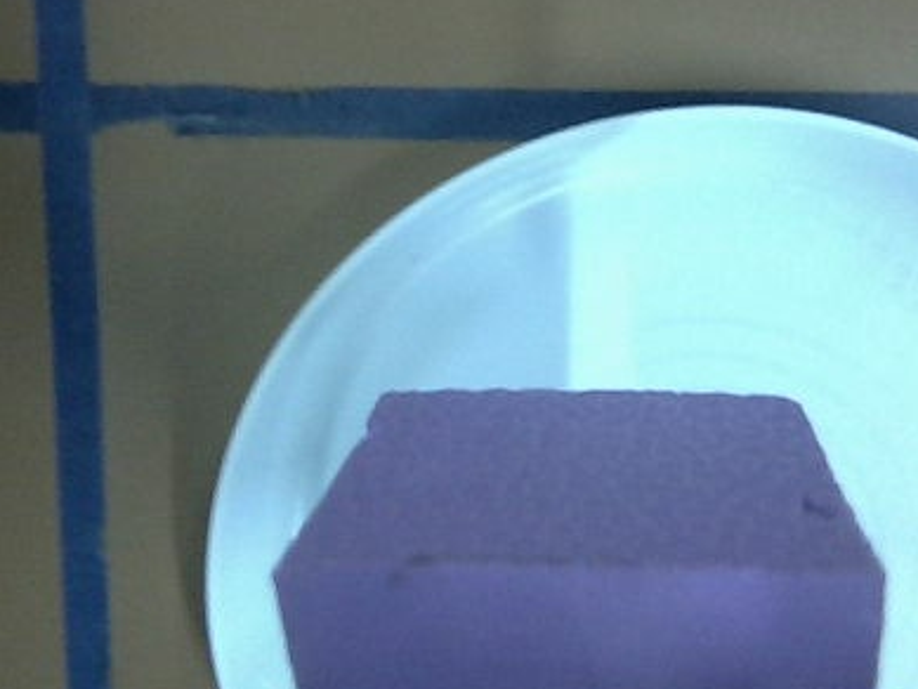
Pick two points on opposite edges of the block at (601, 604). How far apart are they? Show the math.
Actual size ≈ 6.0 cm
Endpoints: (279, 604), (881, 604)
Apparent size = 881 − 279 = 602 px
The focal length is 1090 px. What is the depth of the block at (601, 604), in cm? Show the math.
Depth = focal length × actual size / apparent size = 1090 × 6.0 / 602 = 10.9 cm
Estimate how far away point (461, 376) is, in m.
0.227
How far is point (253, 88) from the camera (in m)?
0.221
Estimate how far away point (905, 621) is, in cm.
23.3
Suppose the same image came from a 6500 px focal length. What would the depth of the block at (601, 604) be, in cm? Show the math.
Depth = focal length × actual size / apparent size = 6500 × 6.0 / 602 = 64.8 cm
